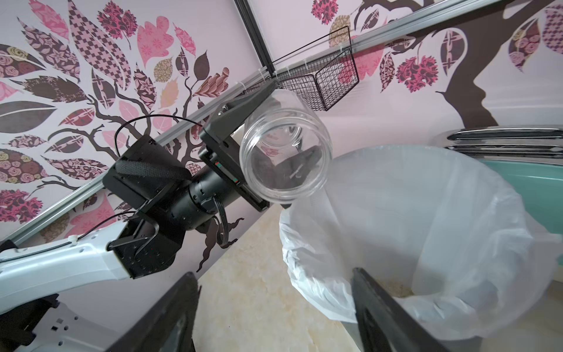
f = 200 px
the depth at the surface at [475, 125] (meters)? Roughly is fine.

0.45 m

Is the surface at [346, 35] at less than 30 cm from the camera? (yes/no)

no

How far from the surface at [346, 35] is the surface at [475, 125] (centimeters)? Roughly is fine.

37 cm

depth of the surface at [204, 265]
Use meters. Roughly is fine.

0.78 m

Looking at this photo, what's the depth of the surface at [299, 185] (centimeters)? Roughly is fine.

18 cm

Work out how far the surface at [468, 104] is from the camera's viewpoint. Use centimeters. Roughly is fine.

44 cm

